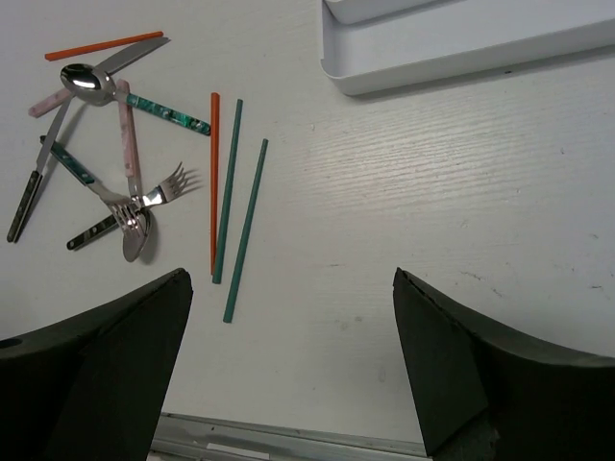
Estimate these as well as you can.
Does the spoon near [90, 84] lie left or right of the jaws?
Left.
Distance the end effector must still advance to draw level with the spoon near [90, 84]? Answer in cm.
32.7 centimetres.
